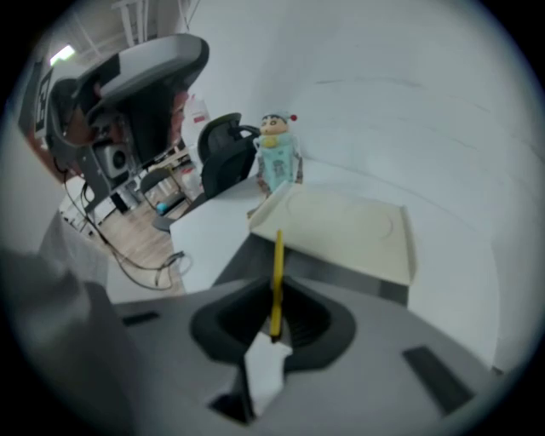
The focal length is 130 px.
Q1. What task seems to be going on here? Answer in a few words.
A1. moving a thin yellow stick

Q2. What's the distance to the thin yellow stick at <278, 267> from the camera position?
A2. 0.113 m

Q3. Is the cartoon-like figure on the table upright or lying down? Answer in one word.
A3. upright

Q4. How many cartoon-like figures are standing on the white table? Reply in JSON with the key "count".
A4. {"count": 1}

